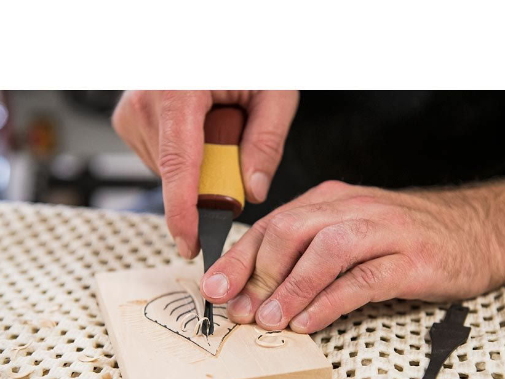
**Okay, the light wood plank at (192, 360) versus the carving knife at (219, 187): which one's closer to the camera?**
The light wood plank

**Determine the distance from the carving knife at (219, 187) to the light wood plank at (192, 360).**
12.4 cm

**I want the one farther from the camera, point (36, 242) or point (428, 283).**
Point (36, 242)

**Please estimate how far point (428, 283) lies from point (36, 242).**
23.8 cm

